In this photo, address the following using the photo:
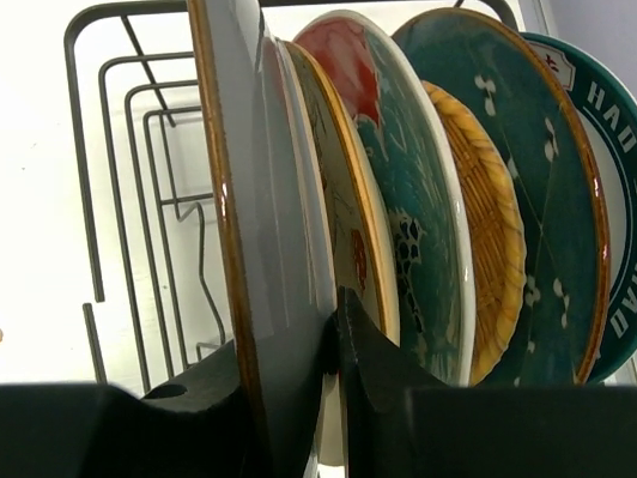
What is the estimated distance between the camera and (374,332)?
0.105m

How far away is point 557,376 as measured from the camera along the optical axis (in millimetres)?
184

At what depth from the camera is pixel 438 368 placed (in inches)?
6.48

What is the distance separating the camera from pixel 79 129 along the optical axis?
230mm

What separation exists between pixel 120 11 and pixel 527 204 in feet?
0.691

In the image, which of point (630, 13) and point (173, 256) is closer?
point (173, 256)

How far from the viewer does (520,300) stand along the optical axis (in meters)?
0.196

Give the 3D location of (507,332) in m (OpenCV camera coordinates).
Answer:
(0.082, 0.041, 0.203)

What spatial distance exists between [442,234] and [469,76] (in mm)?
89

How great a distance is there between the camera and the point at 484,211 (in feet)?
0.668

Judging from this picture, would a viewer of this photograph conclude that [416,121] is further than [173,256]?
No

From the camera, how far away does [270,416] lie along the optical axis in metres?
0.080

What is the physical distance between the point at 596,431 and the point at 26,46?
1.302ft

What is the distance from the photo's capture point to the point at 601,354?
0.695ft

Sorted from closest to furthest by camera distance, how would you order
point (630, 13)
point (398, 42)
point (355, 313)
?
point (355, 313) → point (398, 42) → point (630, 13)

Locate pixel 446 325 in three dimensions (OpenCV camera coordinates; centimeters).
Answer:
(4.3, 2.9, 15.9)

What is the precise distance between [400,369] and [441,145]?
0.081m

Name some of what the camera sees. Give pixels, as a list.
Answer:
- grey deer plate (261, 210)
